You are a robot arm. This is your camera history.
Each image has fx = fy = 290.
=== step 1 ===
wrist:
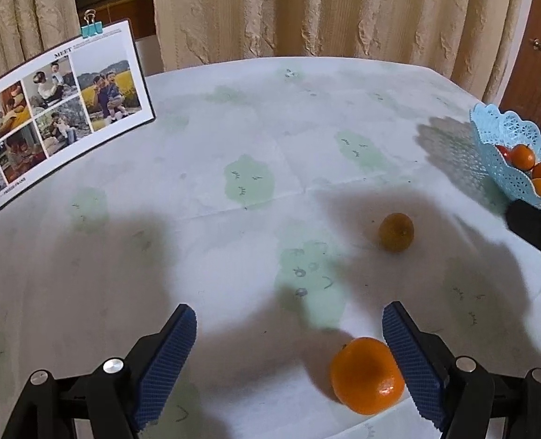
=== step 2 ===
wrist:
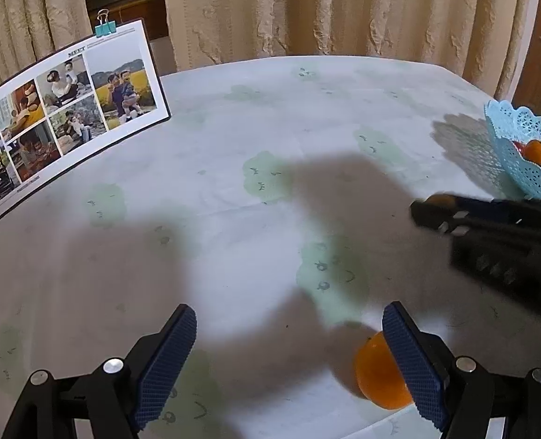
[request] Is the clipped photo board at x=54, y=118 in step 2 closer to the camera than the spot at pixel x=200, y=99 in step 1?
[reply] yes
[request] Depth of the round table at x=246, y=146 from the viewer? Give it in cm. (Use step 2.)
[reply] 28.3 cm
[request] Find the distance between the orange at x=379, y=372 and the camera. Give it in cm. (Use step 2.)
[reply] 11.2 cm
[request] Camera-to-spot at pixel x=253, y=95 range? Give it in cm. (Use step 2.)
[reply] 36.8 cm
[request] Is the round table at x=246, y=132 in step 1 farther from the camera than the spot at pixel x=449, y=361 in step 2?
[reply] yes
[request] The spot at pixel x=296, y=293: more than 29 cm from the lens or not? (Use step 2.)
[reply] no
